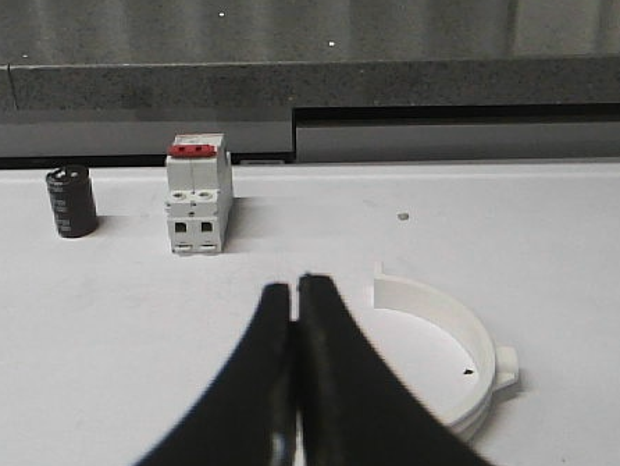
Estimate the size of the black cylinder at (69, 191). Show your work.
Real span ≈ 5.3 cm
Endpoints: (65, 166), (78, 237)
Span in the image = √((78 - 65)² + (237 - 166)²) = 72 px
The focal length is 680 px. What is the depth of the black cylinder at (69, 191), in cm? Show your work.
Distance from the camera = focal length × real span / span in the image = 680 × 5.3 / 72 = 50.1 cm
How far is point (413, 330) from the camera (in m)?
0.400
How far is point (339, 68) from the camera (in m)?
0.552
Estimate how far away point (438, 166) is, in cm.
58.4
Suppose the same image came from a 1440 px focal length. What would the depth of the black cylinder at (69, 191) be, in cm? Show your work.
Distance from the camera = focal length × real span / span in the image = 1440 × 5.3 / 72 = 106.0 cm
